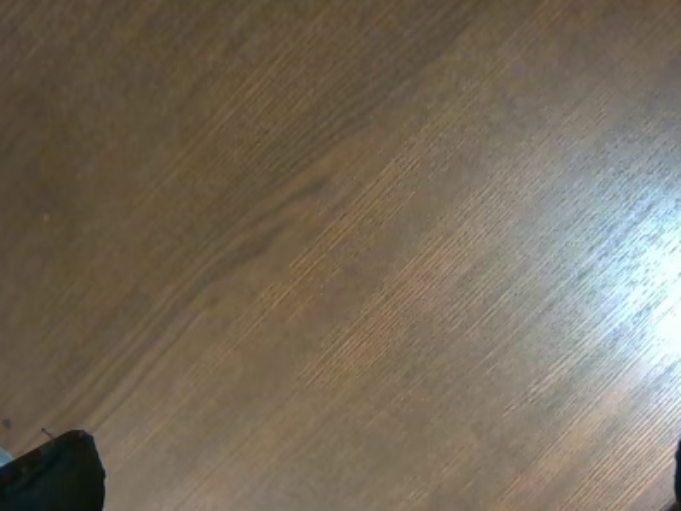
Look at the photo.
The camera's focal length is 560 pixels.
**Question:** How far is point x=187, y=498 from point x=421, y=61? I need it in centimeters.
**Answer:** Looks like 30.5 centimeters.

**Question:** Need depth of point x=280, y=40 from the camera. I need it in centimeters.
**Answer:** Close to 32.0 centimeters.

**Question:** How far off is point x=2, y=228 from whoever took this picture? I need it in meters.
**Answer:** Depth: 0.337 meters.

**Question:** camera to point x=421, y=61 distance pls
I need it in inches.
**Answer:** Maybe 12.7 inches.

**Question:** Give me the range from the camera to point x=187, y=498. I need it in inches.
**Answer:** I'd say 14.1 inches.

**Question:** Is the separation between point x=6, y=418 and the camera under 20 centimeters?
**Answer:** no

